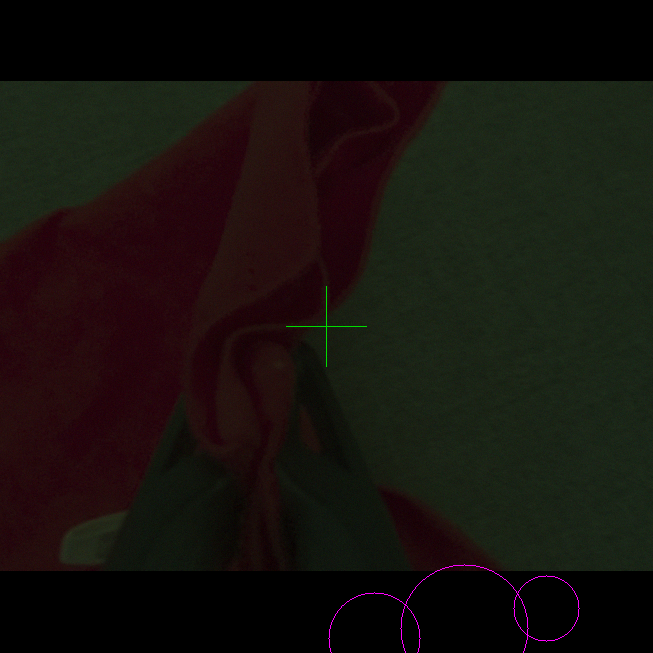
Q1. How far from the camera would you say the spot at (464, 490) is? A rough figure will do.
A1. 15 centimeters.

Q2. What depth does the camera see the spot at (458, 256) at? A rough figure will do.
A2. 17 centimeters.

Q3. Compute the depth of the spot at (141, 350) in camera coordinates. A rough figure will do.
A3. 16 centimeters.

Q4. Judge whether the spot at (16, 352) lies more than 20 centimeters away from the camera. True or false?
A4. False.

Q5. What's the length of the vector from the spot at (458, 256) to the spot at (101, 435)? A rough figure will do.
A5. 9 centimeters.

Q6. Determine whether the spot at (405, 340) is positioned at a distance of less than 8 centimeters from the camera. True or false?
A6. False.

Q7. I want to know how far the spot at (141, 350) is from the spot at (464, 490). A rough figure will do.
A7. 8 centimeters.

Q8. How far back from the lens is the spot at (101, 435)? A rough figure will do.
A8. 15 centimeters.

